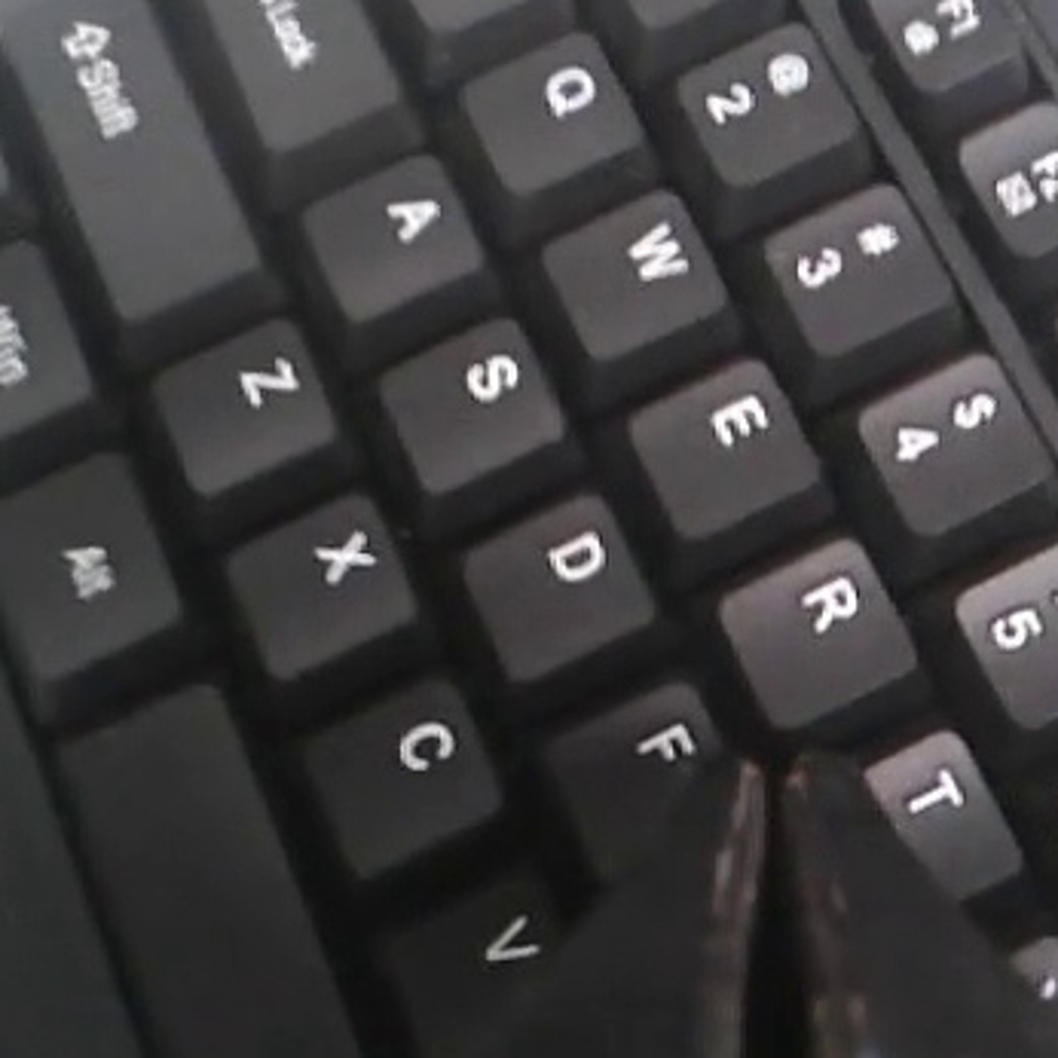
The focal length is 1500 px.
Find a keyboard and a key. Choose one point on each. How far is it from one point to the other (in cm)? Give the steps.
Keyboard: at (481, 337), depth ≈ 14.1 cm
Key: at (236, 998), depth ≈ 13.0 cm
Gap in the image plane ≈ 6.1 cm
Depth gap = 14.1 − 13.0 = 1.1 cm
Distance = √(gap in the image plane² + depth gap²) = √(6.1² + 1.1²) = 6.2 cm
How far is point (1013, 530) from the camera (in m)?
0.136
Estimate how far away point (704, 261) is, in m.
0.141
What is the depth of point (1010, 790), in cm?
13.2
